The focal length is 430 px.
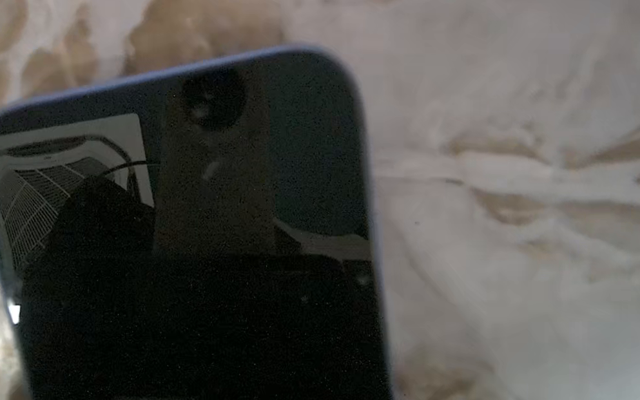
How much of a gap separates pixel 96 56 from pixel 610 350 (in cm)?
12.3

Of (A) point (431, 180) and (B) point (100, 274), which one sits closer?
(B) point (100, 274)

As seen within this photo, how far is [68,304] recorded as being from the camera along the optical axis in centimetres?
7.4

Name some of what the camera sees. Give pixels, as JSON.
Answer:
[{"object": "phone", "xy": [203, 276]}]

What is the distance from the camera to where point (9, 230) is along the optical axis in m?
0.069

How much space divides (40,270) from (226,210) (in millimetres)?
37

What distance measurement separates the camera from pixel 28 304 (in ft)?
0.237

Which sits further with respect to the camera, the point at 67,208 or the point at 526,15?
the point at 526,15

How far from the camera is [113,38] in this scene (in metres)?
0.075

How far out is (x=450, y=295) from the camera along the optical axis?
102 mm

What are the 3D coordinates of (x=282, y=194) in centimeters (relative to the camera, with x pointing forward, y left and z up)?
(8.0, 0.7, 0.1)

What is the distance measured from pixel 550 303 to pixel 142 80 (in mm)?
95

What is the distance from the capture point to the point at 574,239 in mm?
106

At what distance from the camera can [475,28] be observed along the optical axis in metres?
0.092

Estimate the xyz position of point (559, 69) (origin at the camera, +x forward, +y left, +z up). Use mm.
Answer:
(98, -44, 24)

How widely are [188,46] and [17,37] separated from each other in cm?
3.3

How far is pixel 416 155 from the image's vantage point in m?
0.094

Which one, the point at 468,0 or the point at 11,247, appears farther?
the point at 468,0
